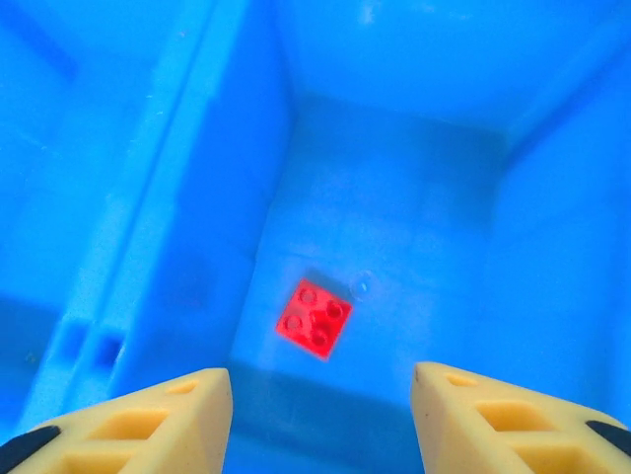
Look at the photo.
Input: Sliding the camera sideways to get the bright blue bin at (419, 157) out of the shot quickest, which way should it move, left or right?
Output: left
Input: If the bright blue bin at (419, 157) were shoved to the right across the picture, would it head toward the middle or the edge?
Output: the edge
